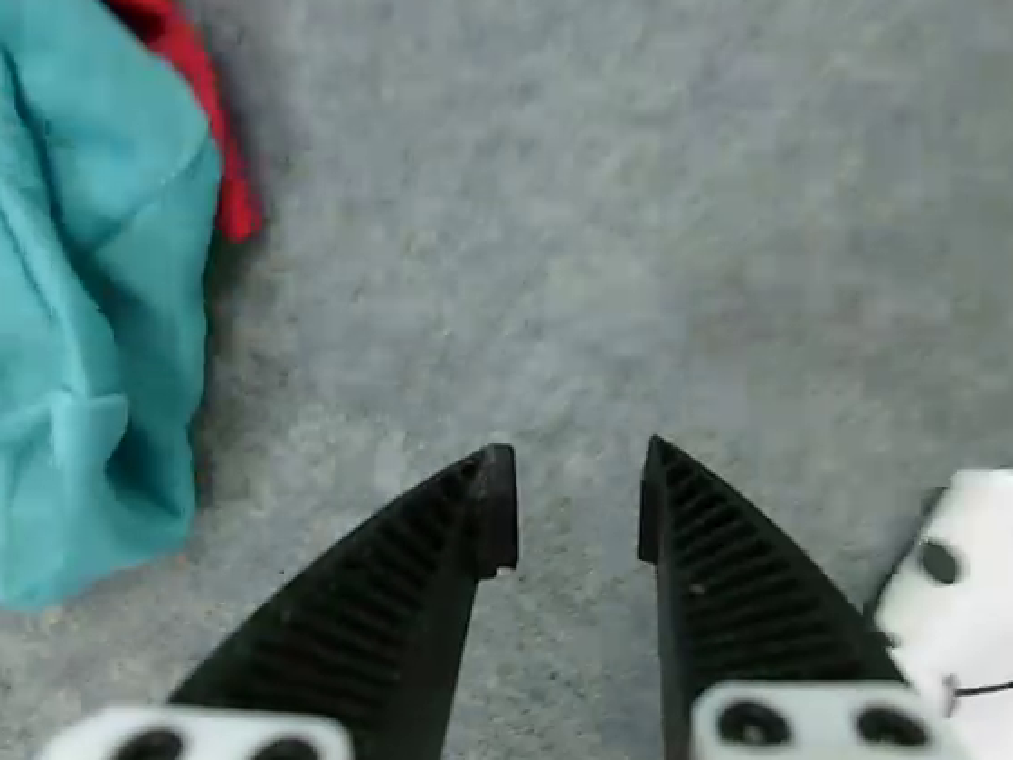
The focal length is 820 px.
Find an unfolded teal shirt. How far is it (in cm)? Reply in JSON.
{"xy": [85, 308], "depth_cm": 14.7}
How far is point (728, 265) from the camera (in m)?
0.182
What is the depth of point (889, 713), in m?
0.075
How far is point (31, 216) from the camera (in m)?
0.140
